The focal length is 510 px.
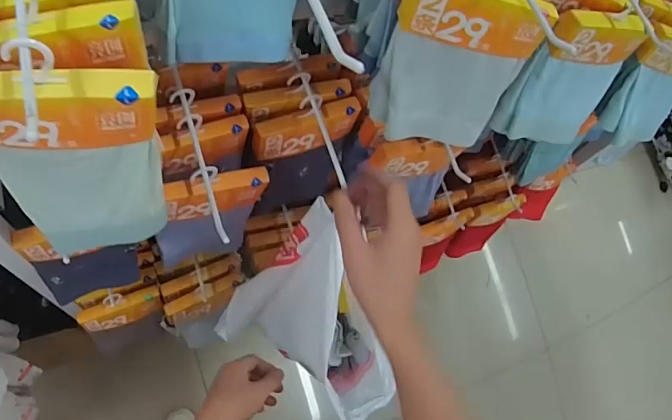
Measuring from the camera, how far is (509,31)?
0.425 m

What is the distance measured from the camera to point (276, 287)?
718mm

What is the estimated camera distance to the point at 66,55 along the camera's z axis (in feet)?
0.950

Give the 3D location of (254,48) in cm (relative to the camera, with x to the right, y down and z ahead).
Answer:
(-7.5, -16.3, 49.3)

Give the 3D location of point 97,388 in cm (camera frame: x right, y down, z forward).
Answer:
(-67.2, 51.9, 129.2)

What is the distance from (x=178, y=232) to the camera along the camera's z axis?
2.007 feet

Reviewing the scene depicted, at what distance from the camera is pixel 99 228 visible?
395 millimetres

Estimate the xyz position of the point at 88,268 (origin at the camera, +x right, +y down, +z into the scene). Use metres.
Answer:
(-0.304, 0.070, 0.577)

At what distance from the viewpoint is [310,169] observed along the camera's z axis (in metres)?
0.719

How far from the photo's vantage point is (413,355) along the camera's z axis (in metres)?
0.430

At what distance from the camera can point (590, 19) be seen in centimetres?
44.1

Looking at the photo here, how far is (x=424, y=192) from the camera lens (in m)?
0.767
